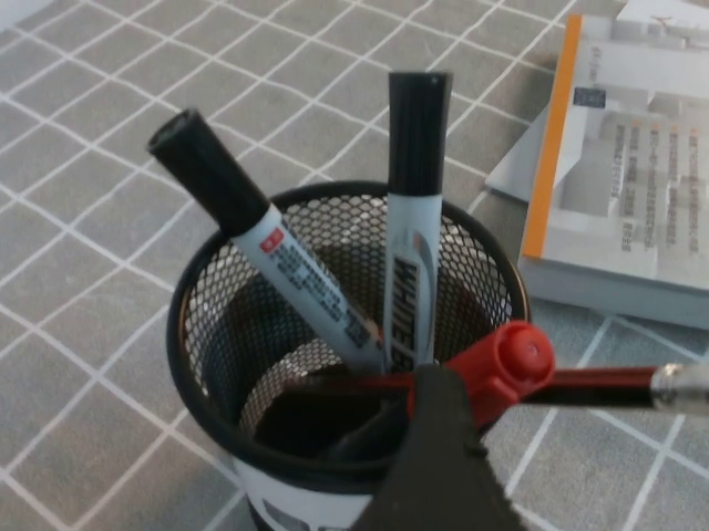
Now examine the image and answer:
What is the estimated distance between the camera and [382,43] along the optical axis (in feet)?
1.41

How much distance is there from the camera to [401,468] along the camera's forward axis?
7.6 cm

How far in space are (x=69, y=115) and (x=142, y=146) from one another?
0.06 m

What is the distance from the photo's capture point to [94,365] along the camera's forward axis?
0.28m

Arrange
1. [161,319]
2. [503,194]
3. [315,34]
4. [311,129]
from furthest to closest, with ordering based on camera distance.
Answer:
1. [315,34]
2. [311,129]
3. [503,194]
4. [161,319]

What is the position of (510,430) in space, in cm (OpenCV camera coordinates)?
(6.2, 6.0, 25.6)

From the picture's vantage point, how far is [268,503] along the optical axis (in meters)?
0.17

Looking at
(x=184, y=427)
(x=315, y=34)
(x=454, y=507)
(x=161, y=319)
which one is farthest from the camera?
(x=315, y=34)

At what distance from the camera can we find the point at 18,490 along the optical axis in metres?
0.25

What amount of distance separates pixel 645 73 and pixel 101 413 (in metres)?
0.31

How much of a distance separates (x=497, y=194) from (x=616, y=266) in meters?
0.08

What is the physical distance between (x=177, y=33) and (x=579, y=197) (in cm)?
29.2

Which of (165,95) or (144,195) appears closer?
(144,195)

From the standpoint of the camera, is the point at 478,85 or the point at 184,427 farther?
the point at 478,85

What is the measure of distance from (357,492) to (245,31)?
1.218ft

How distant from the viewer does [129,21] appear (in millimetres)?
462

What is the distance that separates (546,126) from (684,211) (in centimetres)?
7.7

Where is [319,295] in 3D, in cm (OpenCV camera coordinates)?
(-0.8, 0.7, 20.2)

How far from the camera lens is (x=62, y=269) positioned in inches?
12.64

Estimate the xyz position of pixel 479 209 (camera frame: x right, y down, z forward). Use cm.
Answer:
(6.5, -3.2, 33.1)

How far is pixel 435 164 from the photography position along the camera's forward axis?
0.17 metres

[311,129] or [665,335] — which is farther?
[311,129]

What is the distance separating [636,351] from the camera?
0.28 metres
